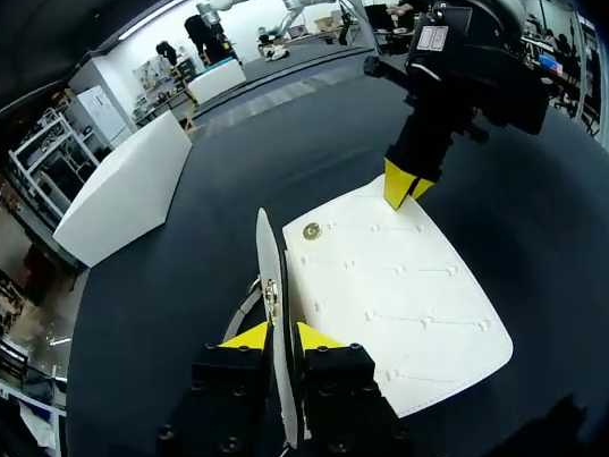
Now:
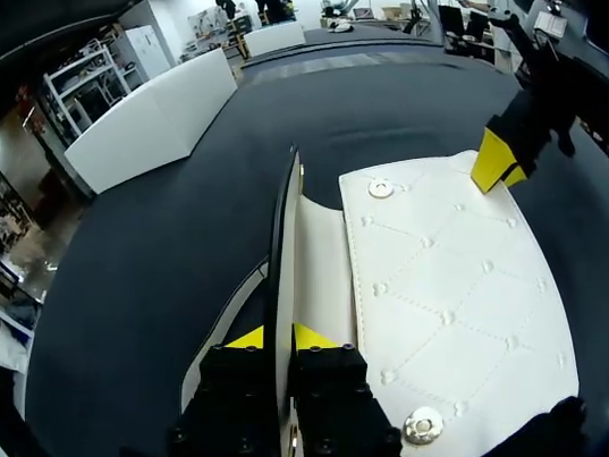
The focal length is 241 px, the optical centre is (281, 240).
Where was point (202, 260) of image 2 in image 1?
[197, 309]
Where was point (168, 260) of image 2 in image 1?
[170, 315]
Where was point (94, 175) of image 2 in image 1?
[85, 251]
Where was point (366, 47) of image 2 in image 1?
[302, 71]
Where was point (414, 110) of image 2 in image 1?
[348, 133]
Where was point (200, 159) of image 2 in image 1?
[174, 222]
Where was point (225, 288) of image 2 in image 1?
[219, 327]
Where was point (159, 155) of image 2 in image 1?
[138, 225]
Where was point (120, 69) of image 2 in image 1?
[79, 135]
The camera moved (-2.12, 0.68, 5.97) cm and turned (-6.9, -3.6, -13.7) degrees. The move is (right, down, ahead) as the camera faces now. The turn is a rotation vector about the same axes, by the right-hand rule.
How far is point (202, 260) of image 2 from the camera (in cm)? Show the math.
Match in image 1: (197, 309)
Lens distortion: too large to triangulate
Depth: about 23.3 cm
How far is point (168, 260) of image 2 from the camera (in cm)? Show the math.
Match in image 1: (170, 315)
Lens distortion: too large to triangulate
Depth: about 24.8 cm
